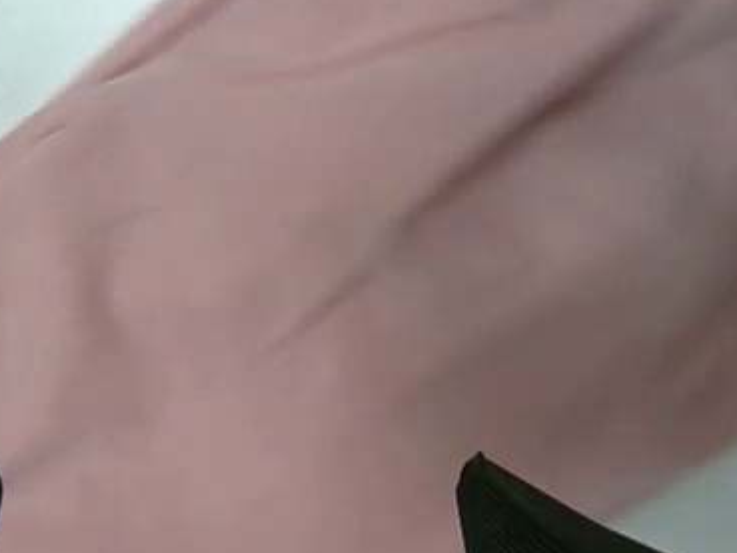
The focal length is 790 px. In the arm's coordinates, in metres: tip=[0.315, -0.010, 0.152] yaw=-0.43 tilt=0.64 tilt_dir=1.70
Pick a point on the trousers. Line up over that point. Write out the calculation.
Trousers: at (298, 292)
Going straight down, the gripper lands at: (369, 321)
Gap right in the picture: about -0.024 m
Gap up in the picture: about 0.007 m
Picture right, in the arm's axes = (cos(yaw), sin(yaw)) = (cos(-0.43), sin(-0.43)) = (0.909, -0.417)
Picture up, in the arm's axes = (-sin(yaw), cos(yaw)) = (0.417, 0.909)
Move = gap right * picture right + gap up * picture up = -0.024 * (0.909, -0.417) + 0.007 * (0.417, 0.909) = (-0.019, 0.016) m
New position = tip + move = (0.315, -0.010) + (-0.019, 0.016) = (0.296, 0.006) m
Length of the move = sqrt((-0.019)^2 + 0.016^2) = 0.025 m
Lined up already (within 0.02 m)? 0.025 >= 0.02, so no
